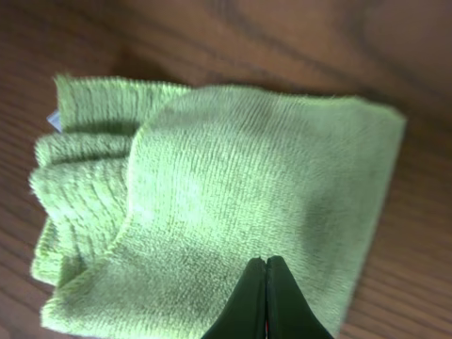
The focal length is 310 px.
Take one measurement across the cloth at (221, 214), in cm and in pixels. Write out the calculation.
True size ≈ 16.8 cm
Opposite edges: (42, 203), (374, 224)
Apparent size = √((374 - 42)² + (224 - 203)²) = 333 px
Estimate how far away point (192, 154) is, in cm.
13.5
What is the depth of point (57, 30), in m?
0.189
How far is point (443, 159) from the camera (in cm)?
15.6
